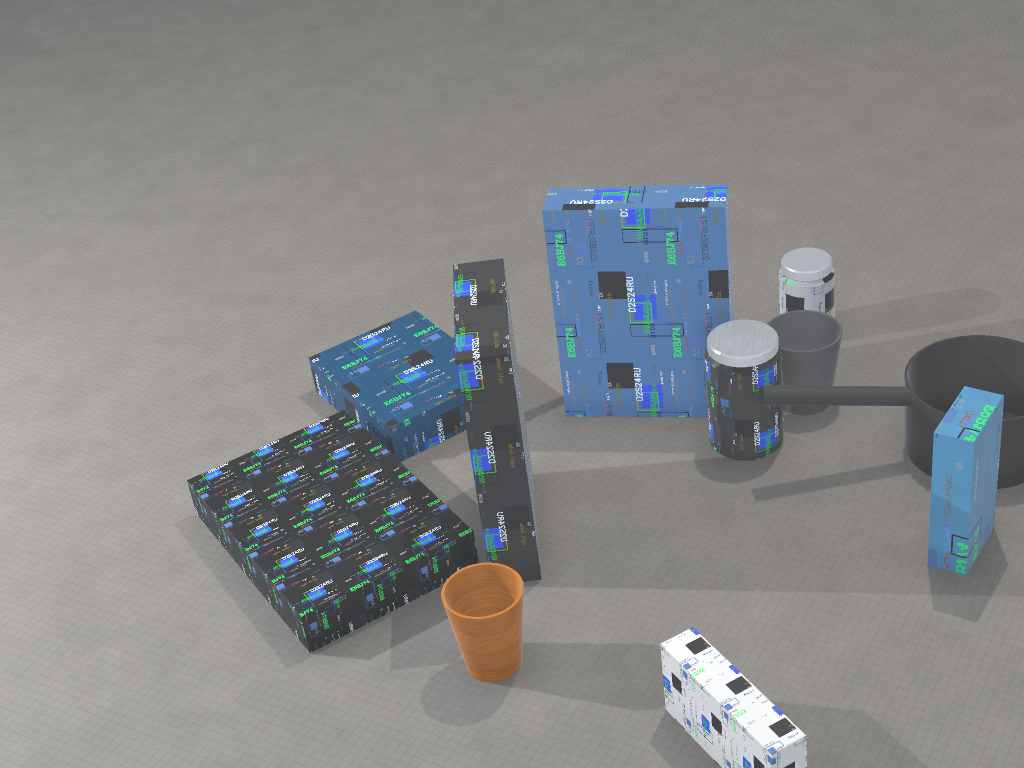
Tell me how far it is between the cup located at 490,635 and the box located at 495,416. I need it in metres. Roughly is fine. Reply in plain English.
It's about 0.2 m.
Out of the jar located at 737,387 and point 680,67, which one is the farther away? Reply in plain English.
Point 680,67, it's more distant.
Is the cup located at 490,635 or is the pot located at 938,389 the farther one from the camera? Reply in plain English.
I'd go with the pot.
